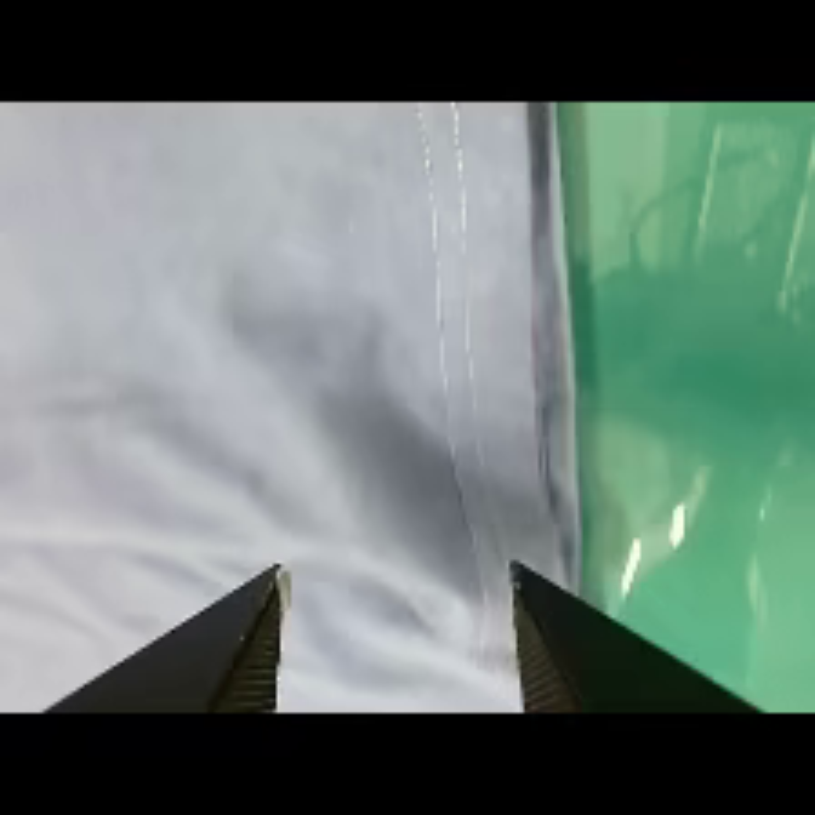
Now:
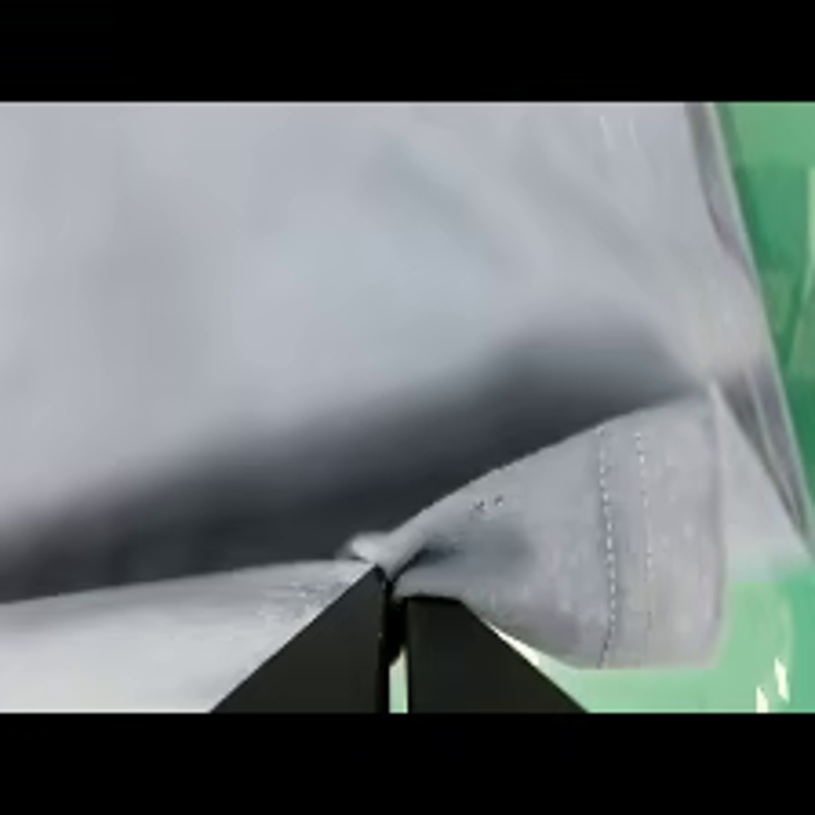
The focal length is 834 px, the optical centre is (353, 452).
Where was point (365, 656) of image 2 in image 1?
on the gripper
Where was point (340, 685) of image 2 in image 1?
on the gripper
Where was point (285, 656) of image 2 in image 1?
on the gripper
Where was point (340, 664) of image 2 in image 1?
on the gripper
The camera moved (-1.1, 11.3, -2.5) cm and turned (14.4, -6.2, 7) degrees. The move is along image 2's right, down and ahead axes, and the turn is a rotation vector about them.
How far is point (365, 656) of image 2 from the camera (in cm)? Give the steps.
In image 1: it moves with the camera, so can't triangulate
Depth ≈ 14.4 cm
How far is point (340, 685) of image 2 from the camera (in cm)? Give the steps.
In image 1: it moves with the camera, so can't triangulate
Depth ≈ 13.4 cm
